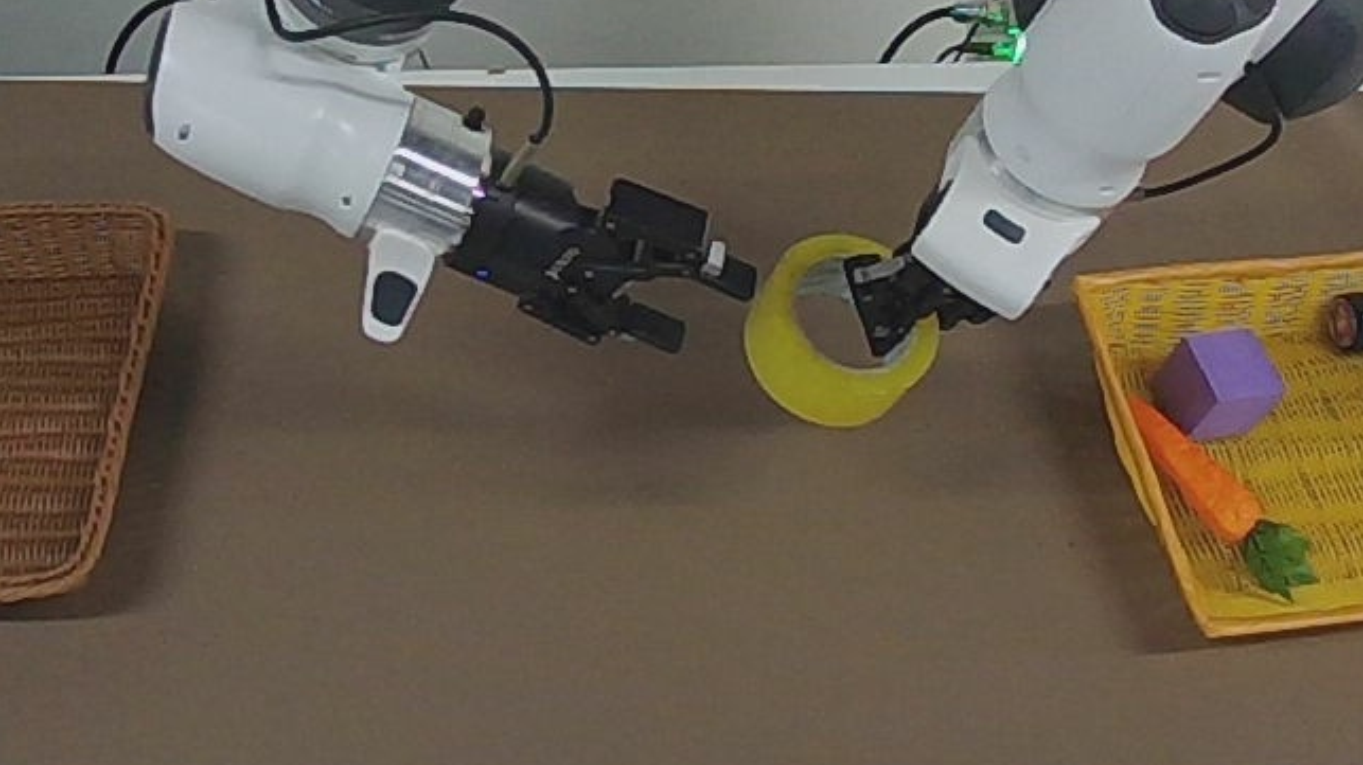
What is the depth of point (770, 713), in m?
0.892
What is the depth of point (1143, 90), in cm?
56.5
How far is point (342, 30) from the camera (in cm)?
67.1
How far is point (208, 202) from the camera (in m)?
1.153
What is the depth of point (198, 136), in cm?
66.6
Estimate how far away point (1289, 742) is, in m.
0.885
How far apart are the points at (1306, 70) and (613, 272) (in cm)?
37.0
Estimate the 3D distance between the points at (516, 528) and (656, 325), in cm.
23.1
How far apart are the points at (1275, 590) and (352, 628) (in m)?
0.651
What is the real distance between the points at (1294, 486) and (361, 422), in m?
0.719
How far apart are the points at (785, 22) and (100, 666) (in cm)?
143.0
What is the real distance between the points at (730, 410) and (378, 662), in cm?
32.8
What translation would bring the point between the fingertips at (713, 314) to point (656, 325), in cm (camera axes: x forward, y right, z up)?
3.1, -3.5, -0.6
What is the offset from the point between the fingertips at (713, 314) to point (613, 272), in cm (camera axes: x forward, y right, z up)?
-5.4, -5.9, 2.3
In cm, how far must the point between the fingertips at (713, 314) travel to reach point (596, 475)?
24.7
